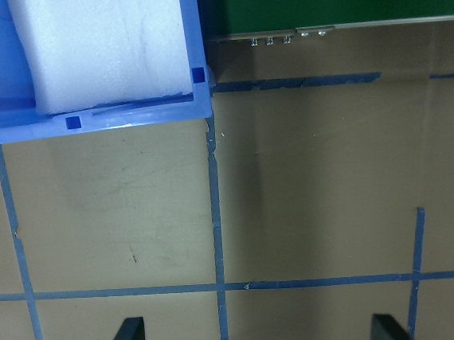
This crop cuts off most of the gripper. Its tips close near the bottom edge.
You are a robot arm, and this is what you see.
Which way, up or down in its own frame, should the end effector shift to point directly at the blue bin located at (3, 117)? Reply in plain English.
Move the gripper up.
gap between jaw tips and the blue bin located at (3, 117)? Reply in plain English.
I'd put it at 29.5cm.
